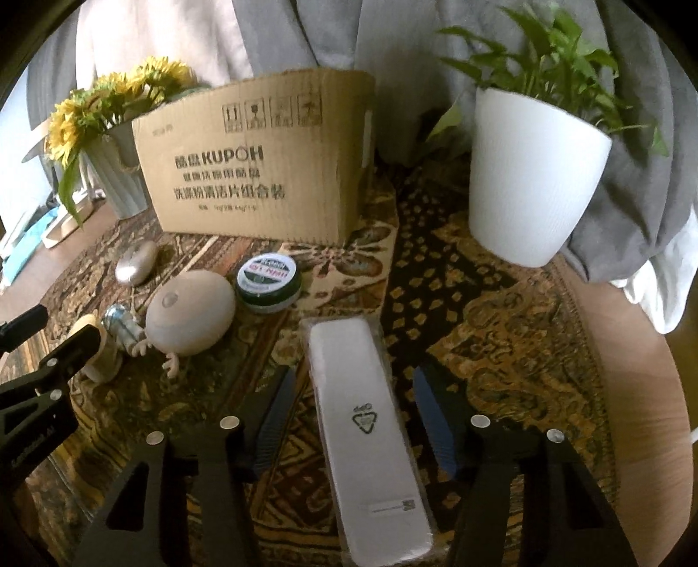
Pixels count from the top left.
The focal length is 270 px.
Operator: Which one is more in the foreground, the spot at x=570, y=268 or the spot at x=312, y=480?
Robot: The spot at x=312, y=480.
Operator: What's the distance to the spot at x=176, y=396 from the camera position? Round it.
Robot: Roughly 13 cm.
Operator: What is the depth value of the spot at x=380, y=115? Round it.
Robot: Roughly 28 cm.
